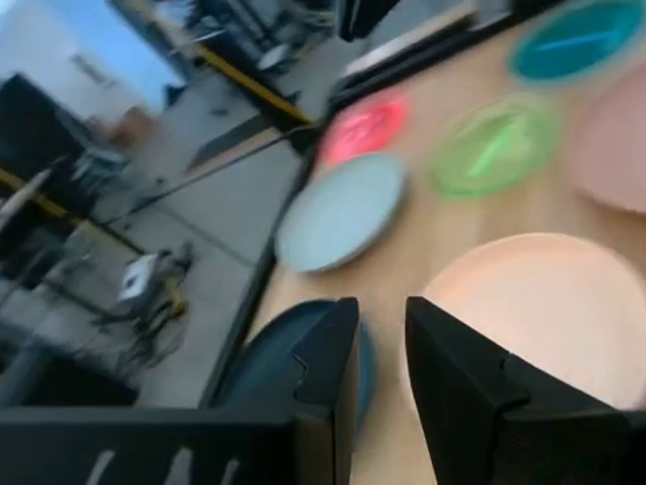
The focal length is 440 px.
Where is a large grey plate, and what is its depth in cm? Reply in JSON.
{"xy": [339, 214], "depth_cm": 60.3}
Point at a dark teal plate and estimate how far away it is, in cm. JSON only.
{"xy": [594, 27], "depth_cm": 52.0}
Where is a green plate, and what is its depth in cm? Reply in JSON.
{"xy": [498, 146], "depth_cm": 49.9}
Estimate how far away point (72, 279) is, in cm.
329.5
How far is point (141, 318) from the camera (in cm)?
290.4
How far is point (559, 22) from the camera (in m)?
0.559
